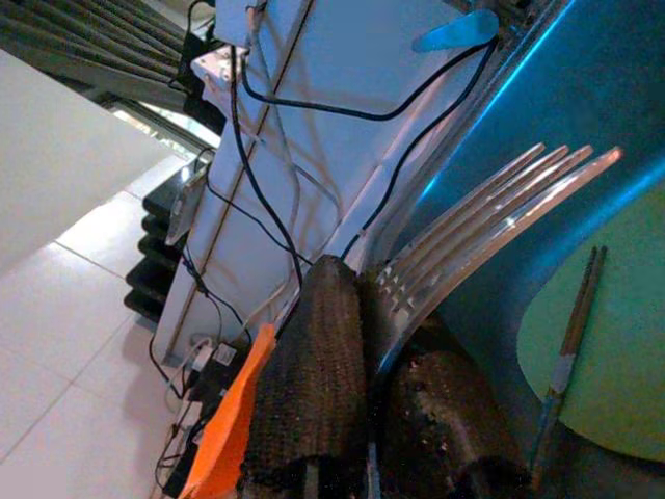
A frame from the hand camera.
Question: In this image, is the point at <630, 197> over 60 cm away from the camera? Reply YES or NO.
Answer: NO.

